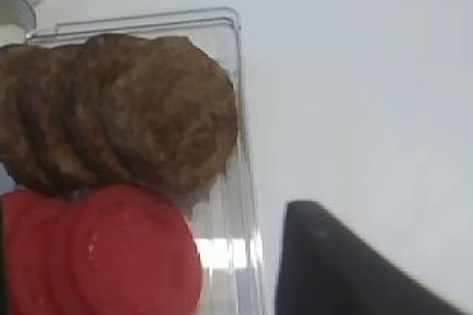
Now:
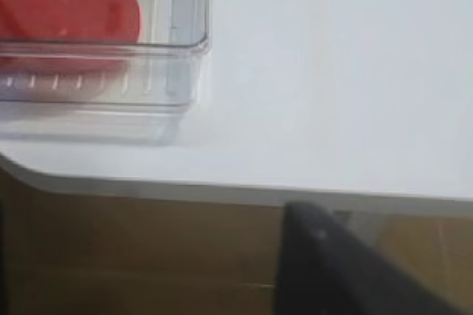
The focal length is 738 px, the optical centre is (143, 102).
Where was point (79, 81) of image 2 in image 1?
out of view
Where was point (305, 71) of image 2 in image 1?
hidden
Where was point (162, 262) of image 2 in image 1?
hidden
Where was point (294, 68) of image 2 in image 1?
hidden
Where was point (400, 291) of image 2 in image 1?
on the gripper
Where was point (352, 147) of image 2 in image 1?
out of view
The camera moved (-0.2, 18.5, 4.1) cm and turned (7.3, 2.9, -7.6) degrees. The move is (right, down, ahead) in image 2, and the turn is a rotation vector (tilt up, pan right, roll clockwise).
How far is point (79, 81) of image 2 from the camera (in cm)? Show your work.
In image 1: out of view, so can't triangulate
Depth by eye ≈ 33.7 cm
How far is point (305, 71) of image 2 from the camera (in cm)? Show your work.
In image 1: hidden, so can't triangulate
Depth by eye ≈ 35.1 cm
